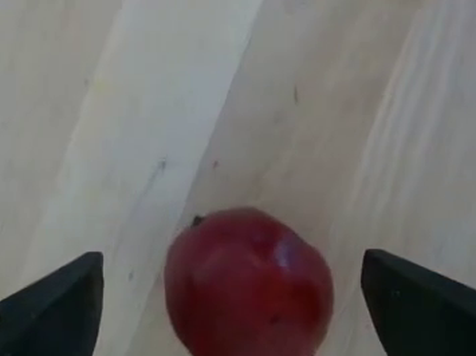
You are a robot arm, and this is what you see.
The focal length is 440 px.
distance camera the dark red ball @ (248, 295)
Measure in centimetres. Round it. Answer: Maybe 10 cm.
